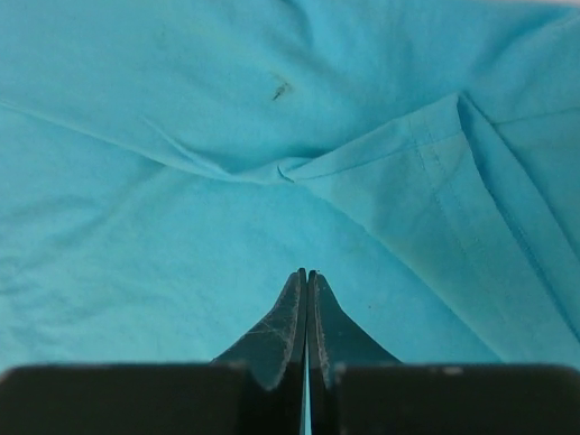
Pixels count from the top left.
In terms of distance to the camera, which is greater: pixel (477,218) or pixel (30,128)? pixel (30,128)
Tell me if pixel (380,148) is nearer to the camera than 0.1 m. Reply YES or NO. NO
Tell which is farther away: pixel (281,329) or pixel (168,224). pixel (168,224)
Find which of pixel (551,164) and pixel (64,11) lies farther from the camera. pixel (64,11)
